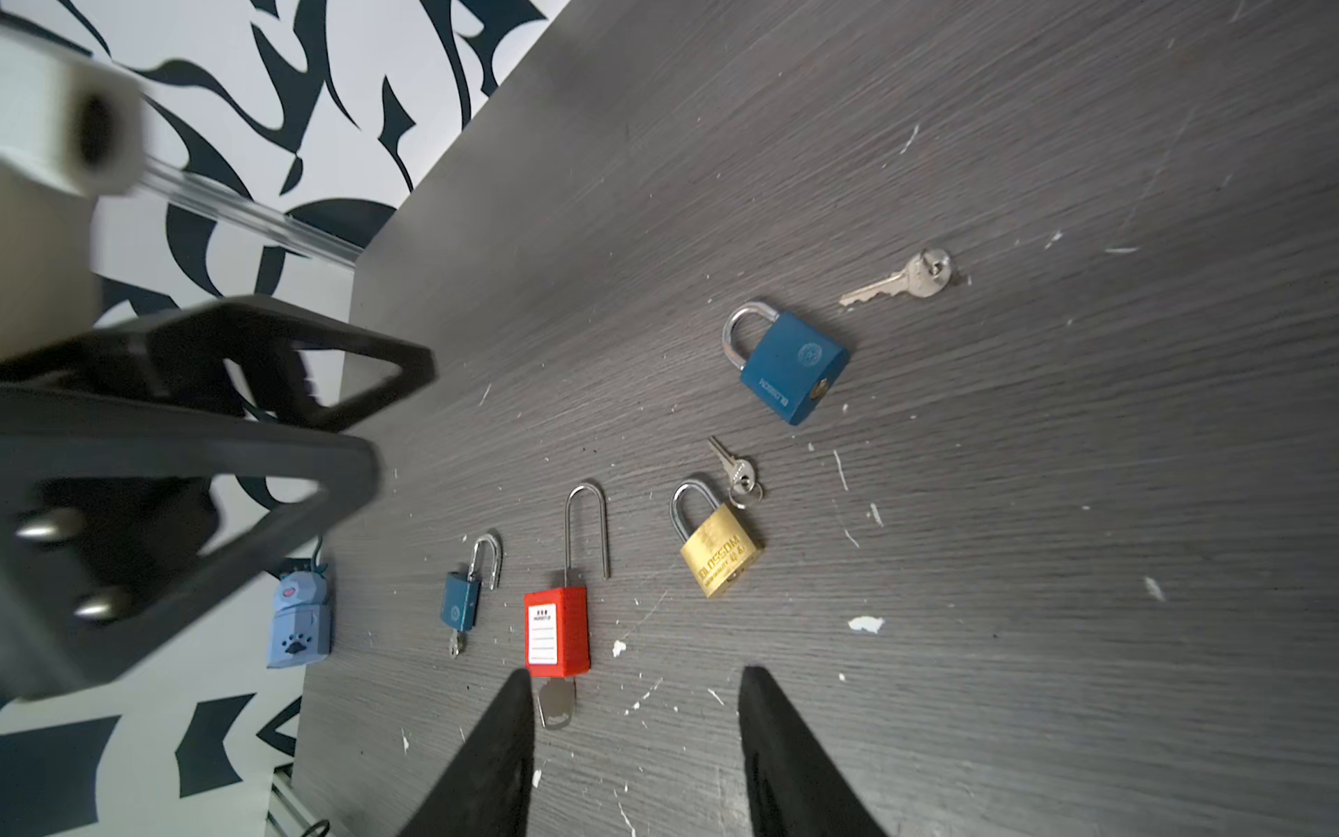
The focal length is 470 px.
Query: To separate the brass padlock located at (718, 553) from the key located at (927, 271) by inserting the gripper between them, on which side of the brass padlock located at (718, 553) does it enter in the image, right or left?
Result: right
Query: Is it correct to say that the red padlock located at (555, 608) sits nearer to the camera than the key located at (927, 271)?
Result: no
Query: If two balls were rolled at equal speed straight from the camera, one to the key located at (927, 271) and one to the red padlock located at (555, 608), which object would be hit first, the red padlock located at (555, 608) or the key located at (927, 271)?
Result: the key
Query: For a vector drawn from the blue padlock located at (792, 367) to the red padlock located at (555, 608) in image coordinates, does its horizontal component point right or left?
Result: left
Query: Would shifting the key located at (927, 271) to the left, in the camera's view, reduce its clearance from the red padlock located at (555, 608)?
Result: yes
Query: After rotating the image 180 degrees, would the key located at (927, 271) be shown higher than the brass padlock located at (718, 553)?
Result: no
